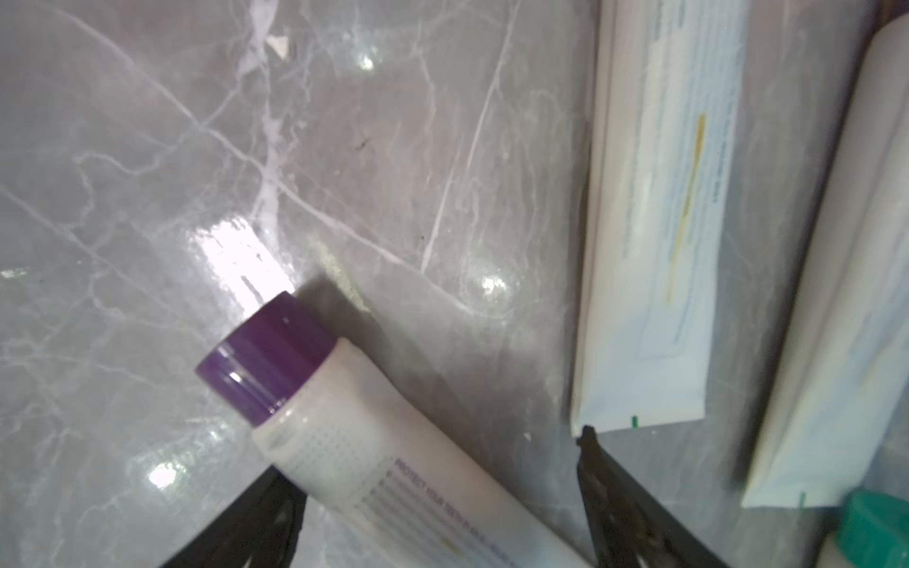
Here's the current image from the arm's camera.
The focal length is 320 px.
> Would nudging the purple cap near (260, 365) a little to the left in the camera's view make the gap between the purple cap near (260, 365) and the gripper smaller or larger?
larger
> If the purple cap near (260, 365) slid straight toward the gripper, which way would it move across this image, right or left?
right
